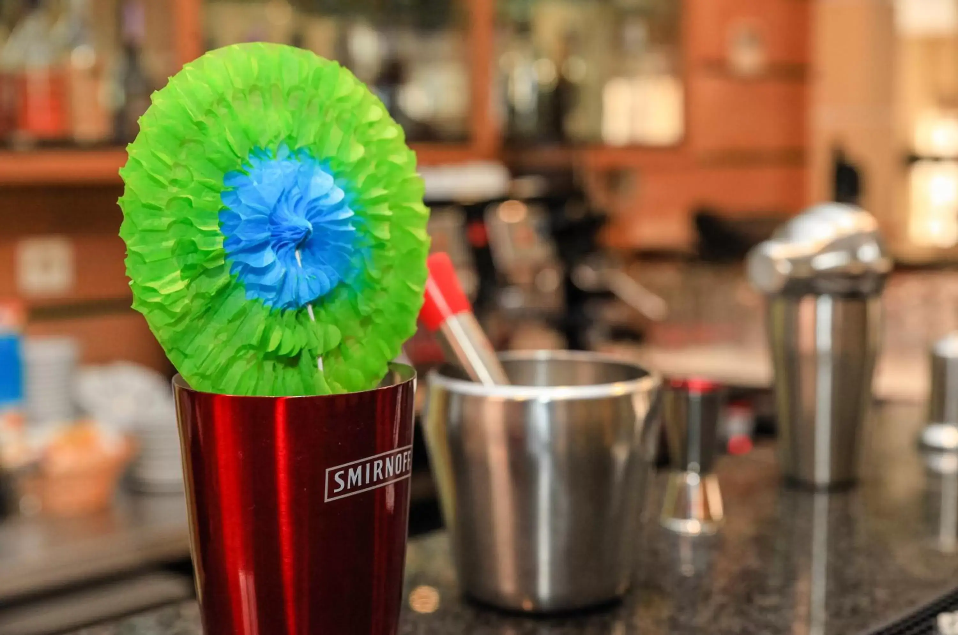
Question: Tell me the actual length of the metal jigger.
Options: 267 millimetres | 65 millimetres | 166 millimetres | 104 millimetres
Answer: 104 millimetres

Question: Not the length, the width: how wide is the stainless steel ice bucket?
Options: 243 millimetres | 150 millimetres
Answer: 150 millimetres

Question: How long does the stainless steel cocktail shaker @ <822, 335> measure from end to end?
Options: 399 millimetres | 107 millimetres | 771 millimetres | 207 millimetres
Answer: 207 millimetres

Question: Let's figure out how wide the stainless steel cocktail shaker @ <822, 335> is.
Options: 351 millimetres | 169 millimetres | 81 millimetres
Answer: 81 millimetres

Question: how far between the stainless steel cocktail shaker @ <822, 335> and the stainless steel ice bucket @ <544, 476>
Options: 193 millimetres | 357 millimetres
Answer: 357 millimetres

